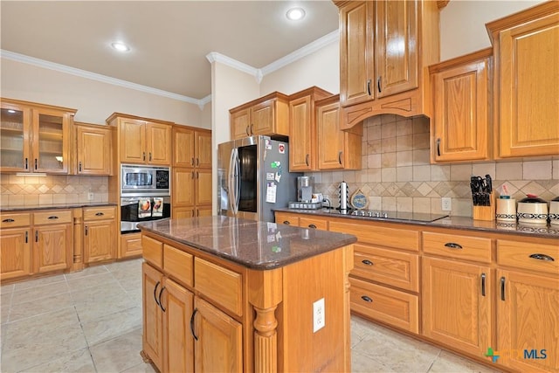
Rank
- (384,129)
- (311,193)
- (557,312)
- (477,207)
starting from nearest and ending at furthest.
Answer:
(557,312) → (477,207) → (384,129) → (311,193)

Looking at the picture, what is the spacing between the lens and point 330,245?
107cm

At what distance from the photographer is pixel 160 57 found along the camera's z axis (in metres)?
3.63

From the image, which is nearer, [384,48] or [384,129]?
[384,48]

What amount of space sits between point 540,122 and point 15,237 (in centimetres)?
521

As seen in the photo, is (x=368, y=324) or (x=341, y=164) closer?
(x=368, y=324)

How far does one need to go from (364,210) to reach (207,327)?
2020 millimetres

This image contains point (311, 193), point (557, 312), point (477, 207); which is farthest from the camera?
point (311, 193)

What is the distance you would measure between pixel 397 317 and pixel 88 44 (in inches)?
181

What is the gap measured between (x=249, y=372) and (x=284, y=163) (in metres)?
2.49

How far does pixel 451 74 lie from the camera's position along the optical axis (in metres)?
1.96

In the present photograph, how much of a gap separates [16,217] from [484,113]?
4.96 meters

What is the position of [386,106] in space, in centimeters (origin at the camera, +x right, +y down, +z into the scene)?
(93, -70, 223)

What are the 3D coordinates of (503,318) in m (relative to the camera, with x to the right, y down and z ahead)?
(1.36, 0.80, 1.56)

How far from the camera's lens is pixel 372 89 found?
2299 millimetres

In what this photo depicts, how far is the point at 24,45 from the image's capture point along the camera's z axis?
330 centimetres

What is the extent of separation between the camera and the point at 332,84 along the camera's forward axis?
319 centimetres

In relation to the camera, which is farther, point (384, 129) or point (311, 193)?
point (311, 193)

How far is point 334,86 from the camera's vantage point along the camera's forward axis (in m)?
3.18

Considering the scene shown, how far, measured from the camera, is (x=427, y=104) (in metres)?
2.06

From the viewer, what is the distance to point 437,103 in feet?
6.70

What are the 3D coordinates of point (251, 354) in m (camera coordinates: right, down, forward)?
(-0.10, 0.60, 0.91)

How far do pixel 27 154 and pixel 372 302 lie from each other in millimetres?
4467
